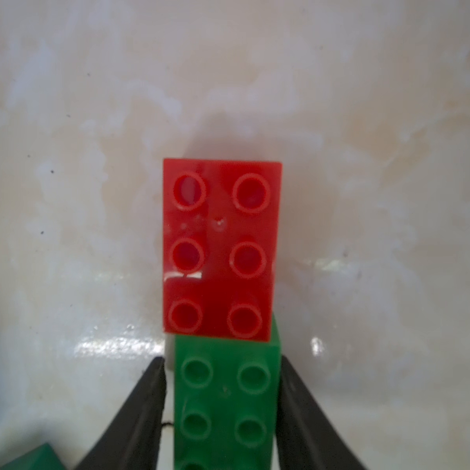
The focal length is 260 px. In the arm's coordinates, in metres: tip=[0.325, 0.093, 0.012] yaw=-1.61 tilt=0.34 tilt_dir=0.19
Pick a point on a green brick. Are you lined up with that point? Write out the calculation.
Green brick: at (225, 402)
Where the gripper would land: (220, 377)
Offset right in the picture: about 0.003 m
Offset up in the picture: about 0.005 m (measured parallel to the ground, though from here the point appears below the landing spot)
Picture right, in the arm's axes = (cos(yaw), sin(yaw)) = (cos(-1.61), sin(-1.61)) = (-0.039, -0.999)
Picture up, in the arm's axes = (-sin(yaw), cos(yaw)) = (0.999, -0.039)
Move = offset right * picture right + offset up * picture up = 0.003 * (-0.039, -0.999) + 0.005 * (0.999, -0.039) = (0.005, -0.003) m
Goal = tip + move = (0.325, 0.093) + (0.005, -0.003) = (0.330, 0.090) m
Distance to move = sqrt(0.005^2 + (-0.003)^2) = 0.006 m
Lined up (within 0.02 m)? 0.006 < 0.02, so yes
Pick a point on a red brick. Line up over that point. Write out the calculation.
Red brick: at (222, 248)
Where the gripper would land: (220, 377)
Offset right in the picture: about 0.001 m
Offset up in the picture: about 0.048 m
Picture right, in the arm's axes = (cos(yaw), sin(yaw)) = (cos(-1.61), sin(-1.61)) = (-0.039, -0.999)
Picture up, in the arm's axes = (-sin(yaw), cos(yaw)) = (0.999, -0.039)
Move = offset right * picture right + offset up * picture up = 0.001 * (-0.039, -0.999) + 0.048 * (0.999, -0.039) = (0.048, -0.003) m
Goal = tip + move = (0.325, 0.093) + (0.048, -0.003) = (0.373, 0.090) m
Distance to move = sqrt(0.048^2 + (-0.003)^2) = 0.048 m
Lined up to begin with (within 0.02 m)? 0.048 >= 0.02, so no
